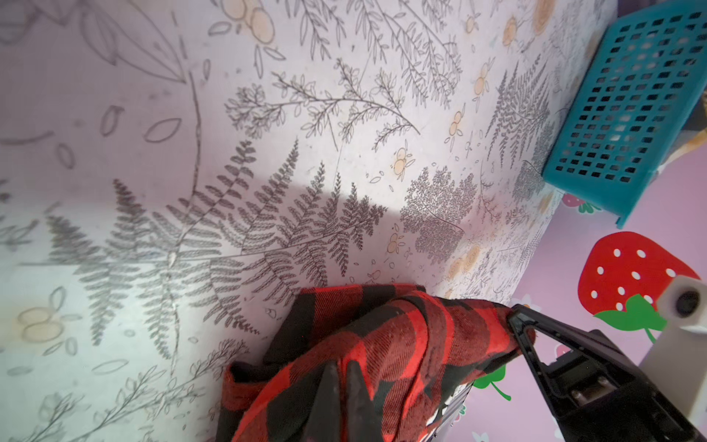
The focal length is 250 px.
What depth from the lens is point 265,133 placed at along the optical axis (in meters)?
0.105

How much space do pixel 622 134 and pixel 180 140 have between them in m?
0.440

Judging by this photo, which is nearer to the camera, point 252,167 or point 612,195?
point 252,167

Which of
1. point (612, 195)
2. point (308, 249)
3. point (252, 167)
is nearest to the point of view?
point (252, 167)

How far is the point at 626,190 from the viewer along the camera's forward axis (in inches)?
11.19

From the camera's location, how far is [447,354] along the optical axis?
174mm

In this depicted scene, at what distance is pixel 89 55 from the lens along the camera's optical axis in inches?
2.70

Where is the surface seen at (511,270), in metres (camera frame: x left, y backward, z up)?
(-0.332, -0.489, -0.075)

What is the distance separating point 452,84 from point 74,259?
0.212 m

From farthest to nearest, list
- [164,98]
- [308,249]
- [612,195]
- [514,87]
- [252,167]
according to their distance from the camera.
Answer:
[612,195] > [514,87] > [308,249] > [252,167] > [164,98]

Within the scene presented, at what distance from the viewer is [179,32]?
0.078m

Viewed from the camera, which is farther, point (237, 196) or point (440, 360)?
point (440, 360)

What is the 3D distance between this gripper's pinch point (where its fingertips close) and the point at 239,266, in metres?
0.066

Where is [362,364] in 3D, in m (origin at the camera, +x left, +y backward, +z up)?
(-0.008, -0.113, -0.057)

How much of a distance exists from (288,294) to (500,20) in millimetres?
229

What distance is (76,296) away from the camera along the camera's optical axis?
8.6 centimetres

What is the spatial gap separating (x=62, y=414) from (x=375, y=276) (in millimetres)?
172

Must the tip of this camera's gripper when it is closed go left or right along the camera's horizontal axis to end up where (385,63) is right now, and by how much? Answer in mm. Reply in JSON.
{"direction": "right", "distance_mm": 22}

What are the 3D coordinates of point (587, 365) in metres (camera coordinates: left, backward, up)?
(-0.190, -0.192, -0.099)

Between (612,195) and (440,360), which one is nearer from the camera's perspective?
(440,360)

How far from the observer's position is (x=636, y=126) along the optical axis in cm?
28.0

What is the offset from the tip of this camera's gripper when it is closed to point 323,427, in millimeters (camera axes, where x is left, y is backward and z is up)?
(5, 31, 4)

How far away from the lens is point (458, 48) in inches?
6.29

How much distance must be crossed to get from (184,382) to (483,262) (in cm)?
36.7

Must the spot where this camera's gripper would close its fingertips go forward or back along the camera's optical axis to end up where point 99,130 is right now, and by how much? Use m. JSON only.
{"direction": "back", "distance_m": 0.019}

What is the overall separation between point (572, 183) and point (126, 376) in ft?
1.553

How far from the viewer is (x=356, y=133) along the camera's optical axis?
135 millimetres
